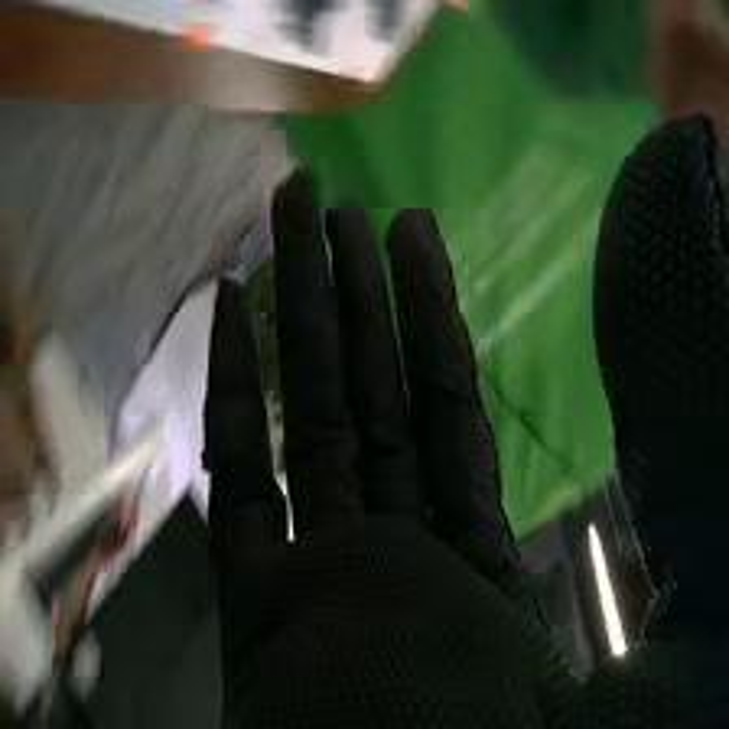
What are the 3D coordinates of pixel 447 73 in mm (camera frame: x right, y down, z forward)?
(276, -563, 1270)

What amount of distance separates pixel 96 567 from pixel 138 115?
1.097 metres

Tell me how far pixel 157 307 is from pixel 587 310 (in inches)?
86.23

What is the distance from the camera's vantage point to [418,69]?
1296 millimetres

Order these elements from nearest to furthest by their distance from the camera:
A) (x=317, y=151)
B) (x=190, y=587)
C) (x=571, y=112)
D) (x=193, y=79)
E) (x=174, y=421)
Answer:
1. (x=193, y=79)
2. (x=190, y=587)
3. (x=571, y=112)
4. (x=317, y=151)
5. (x=174, y=421)

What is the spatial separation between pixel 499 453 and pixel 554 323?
343mm

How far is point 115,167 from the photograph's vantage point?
1385 mm

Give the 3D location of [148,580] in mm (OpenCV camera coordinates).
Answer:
(-365, 204, 605)

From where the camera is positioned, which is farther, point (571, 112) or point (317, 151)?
point (317, 151)

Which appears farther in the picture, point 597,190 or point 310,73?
point 597,190

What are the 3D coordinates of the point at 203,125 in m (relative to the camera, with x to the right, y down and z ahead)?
(-0.747, -0.605, 1.660)

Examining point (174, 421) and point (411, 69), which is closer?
point (411, 69)

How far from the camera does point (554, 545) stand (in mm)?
2299

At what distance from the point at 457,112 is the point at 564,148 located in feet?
1.172

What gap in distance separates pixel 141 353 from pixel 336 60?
2.379m

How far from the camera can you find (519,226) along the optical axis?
1.281 meters

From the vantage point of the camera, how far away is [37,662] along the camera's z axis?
0.450 meters

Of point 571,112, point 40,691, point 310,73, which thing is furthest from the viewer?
point 571,112

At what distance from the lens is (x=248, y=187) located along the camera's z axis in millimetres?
2357

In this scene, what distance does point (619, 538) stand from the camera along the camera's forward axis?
6.804 feet

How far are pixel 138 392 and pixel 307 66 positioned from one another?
7.899 ft

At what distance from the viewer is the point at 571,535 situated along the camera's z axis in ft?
7.393

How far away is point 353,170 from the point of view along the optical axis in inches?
56.77
